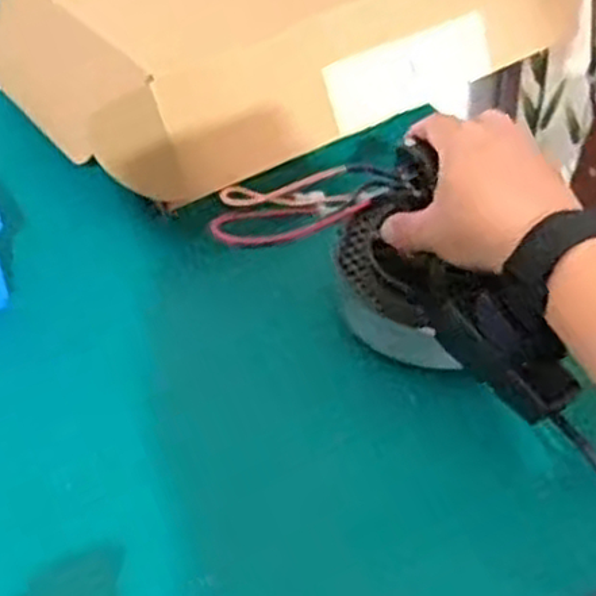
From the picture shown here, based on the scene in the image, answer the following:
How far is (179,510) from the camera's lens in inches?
20.88

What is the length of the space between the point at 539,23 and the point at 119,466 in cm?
46.5

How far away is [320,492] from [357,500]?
2.1 cm

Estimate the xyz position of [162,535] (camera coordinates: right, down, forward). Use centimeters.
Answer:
(-7.4, 13.0, 52.2)

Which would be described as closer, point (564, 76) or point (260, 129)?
point (260, 129)

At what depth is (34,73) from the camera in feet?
2.25

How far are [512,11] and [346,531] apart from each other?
0.42 metres

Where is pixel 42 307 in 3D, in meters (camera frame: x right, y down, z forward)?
(-0.167, 0.006, 0.618)

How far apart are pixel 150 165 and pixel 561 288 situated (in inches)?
11.89

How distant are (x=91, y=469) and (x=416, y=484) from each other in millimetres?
187

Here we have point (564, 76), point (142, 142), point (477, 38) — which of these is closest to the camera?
point (142, 142)

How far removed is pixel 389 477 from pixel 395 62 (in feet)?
1.01

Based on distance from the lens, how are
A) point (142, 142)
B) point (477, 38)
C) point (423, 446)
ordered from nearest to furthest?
1. point (423, 446)
2. point (142, 142)
3. point (477, 38)

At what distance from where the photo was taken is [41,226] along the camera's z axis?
660 millimetres

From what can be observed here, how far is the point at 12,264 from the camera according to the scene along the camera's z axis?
0.64m

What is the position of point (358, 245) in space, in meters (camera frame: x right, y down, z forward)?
(0.036, -0.031, 0.573)

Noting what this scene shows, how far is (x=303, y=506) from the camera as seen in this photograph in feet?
1.72

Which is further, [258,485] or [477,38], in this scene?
[477,38]

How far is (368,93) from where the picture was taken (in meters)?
0.67

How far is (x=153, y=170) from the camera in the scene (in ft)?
2.04

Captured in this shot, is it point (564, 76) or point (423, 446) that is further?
point (564, 76)

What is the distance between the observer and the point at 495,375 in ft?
1.52

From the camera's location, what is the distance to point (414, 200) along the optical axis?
528 millimetres
